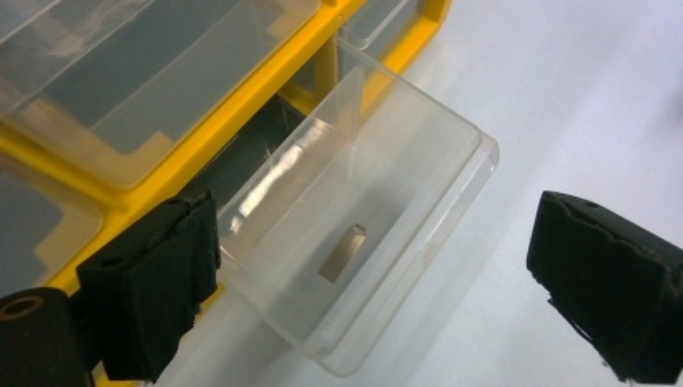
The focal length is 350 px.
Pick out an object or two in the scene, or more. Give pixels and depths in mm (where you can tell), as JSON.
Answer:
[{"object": "small grey metal bar", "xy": [342, 255], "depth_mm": 237}, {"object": "drawer", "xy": [379, 282]}]

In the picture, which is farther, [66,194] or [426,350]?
[426,350]

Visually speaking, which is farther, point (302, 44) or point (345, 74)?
point (345, 74)

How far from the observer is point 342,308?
22.6 centimetres

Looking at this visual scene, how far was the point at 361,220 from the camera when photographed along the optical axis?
0.246 metres

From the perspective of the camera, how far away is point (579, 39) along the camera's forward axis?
0.301 m

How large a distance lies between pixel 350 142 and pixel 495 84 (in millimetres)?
133

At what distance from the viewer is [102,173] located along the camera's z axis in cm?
11.4

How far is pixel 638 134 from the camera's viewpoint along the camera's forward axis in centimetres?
27.0

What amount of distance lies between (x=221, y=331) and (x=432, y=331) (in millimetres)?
134

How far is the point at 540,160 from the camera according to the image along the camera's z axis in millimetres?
262

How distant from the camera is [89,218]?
116 millimetres

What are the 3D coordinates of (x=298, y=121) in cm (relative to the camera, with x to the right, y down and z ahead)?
(-3.1, -5.3, 25.5)

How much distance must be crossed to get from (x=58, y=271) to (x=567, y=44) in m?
0.376

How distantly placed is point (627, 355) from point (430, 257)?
0.079 metres

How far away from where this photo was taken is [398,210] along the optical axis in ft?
0.816

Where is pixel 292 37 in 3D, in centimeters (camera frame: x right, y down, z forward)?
(-2.1, -6.7, 15.0)

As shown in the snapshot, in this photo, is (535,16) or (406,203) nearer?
(406,203)
